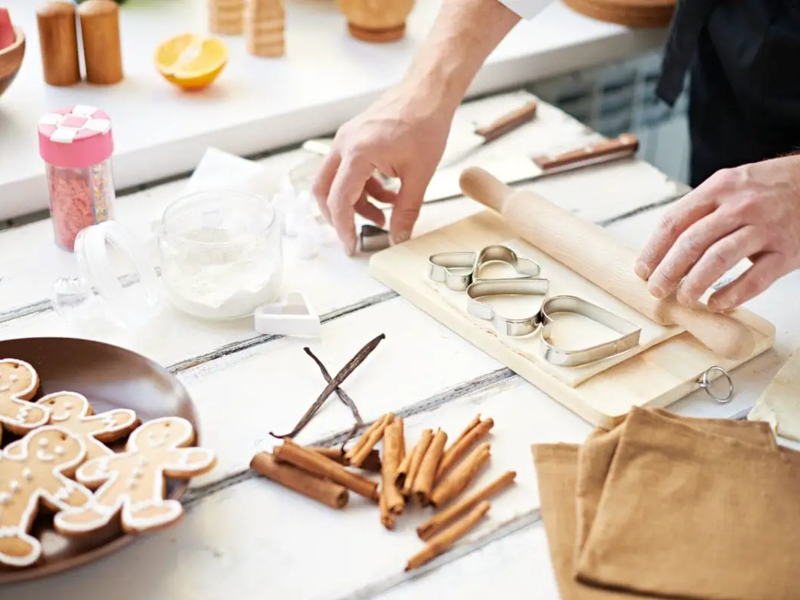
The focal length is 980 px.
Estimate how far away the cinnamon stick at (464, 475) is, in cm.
92.3
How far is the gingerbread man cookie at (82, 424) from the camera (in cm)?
91.4
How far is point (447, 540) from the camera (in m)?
0.869
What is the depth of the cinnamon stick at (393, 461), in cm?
92.7
